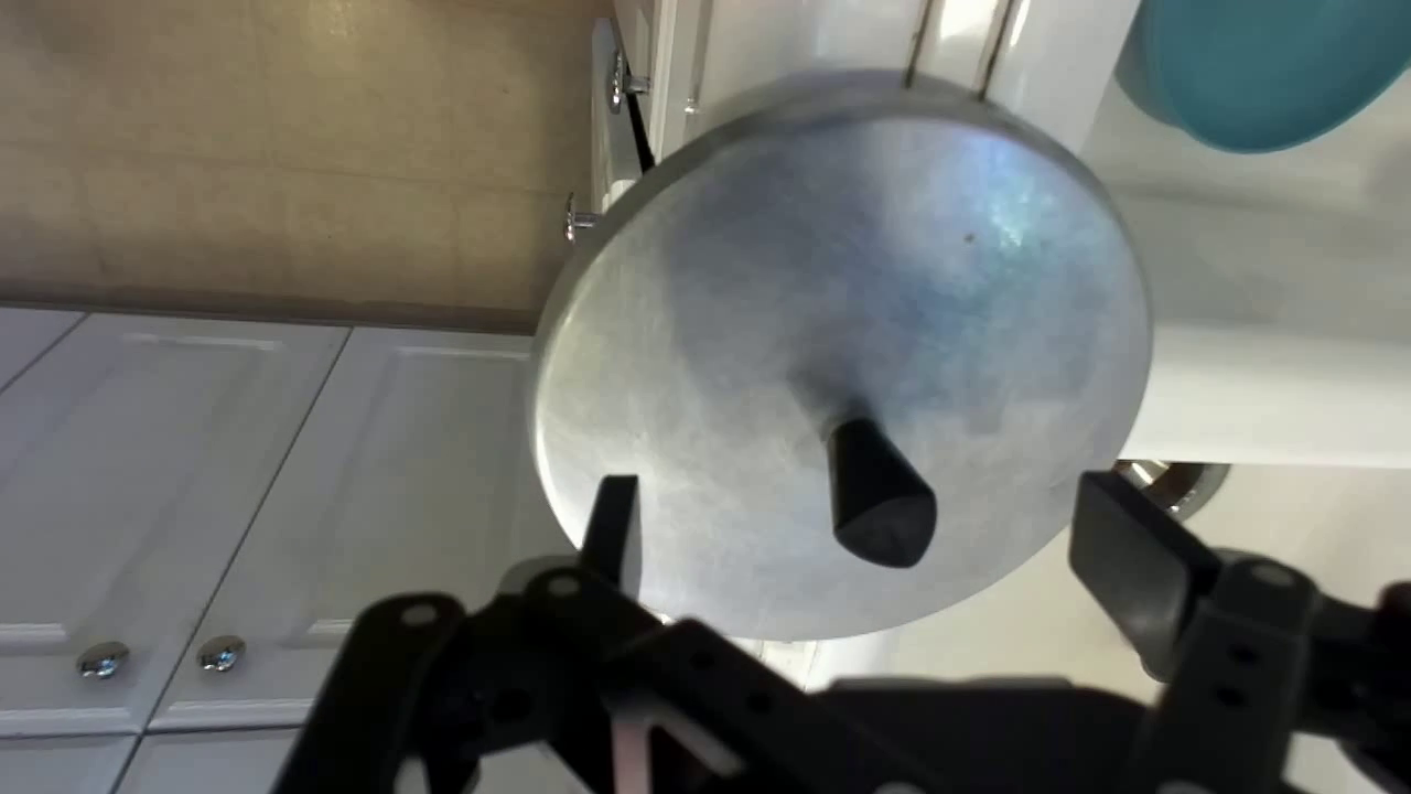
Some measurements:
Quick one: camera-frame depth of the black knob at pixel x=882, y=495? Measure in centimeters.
About 16.4 centimeters from the camera.
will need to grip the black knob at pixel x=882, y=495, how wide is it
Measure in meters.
0.021 meters wide.
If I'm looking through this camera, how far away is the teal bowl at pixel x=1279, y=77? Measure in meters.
I'd estimate 0.363 meters.
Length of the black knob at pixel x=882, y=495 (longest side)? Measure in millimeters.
Estimated 32 millimeters.
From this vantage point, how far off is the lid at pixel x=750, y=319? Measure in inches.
Maybe 6.7 inches.
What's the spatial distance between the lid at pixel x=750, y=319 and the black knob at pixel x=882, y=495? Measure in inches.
It comes to 1.8 inches.
